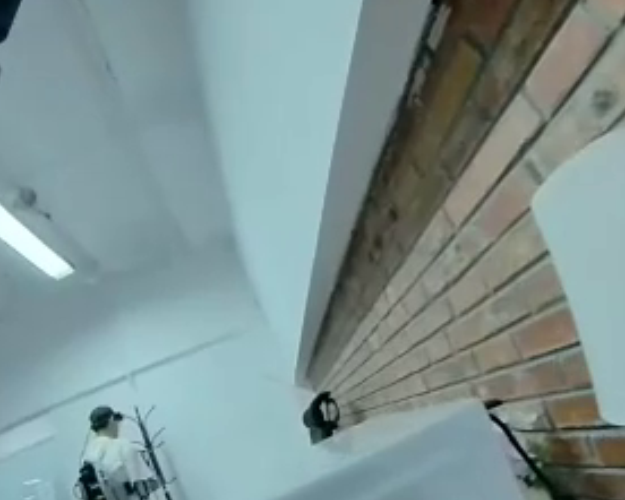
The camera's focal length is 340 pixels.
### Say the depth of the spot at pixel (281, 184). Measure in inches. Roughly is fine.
39 in.

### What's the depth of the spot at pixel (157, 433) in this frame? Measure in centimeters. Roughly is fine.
263 cm.

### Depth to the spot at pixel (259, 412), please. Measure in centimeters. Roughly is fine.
279 cm.

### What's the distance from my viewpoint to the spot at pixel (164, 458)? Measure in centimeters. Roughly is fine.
253 cm.

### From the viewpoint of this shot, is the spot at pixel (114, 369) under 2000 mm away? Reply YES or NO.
NO.

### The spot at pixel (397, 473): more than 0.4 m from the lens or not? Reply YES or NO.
NO.

